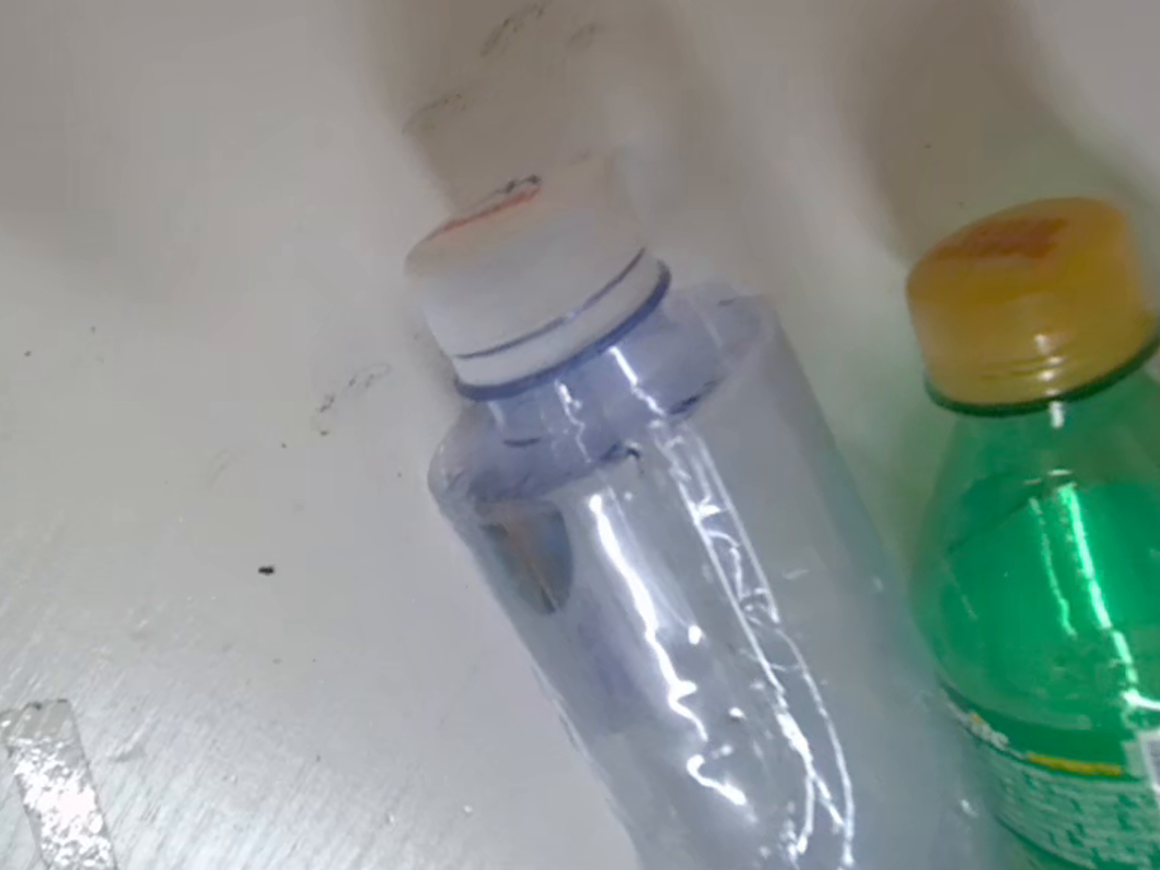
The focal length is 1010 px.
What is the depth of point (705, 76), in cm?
16.5
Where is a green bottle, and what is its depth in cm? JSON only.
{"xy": [1129, 572], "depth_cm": 14.8}
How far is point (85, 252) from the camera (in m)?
0.153
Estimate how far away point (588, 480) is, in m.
0.130
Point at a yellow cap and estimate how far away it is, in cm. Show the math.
Pixel: (1028, 296)
Endpoints: (1001, 212), (1058, 395)
Size in the image = sqrt((1058 - 1001)^2 + (395 - 212)^2) = 192 px
True size ≈ 2.7 cm
Depth = focal length * true size / size in the image = 1010 * 2.7 / 192 = 14.2 cm
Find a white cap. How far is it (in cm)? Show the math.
Pixel: (535, 270)
Endpoints: (430, 329), (634, 219)
Size in the image = sqrt((634 - 430)^2 + (329 - 219)^2) = 232 px
True size ≈ 3.0 cm
Depth = focal length * true size / size in the image = 1010 * 3.0 / 232 = 13.1 cm
